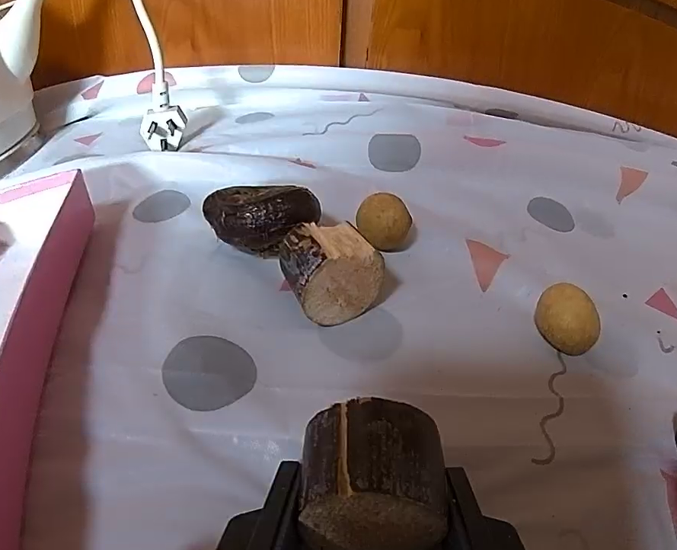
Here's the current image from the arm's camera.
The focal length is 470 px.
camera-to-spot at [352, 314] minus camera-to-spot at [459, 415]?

It's 3.1 cm deeper.

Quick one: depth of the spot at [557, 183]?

It's 27.3 cm away.

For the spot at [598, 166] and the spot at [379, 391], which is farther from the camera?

I'd go with the spot at [598, 166].

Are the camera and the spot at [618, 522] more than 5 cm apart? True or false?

true

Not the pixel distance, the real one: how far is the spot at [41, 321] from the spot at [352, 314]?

Around 11.2 cm, point to point.

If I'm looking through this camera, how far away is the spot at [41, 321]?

About 13.9 cm.

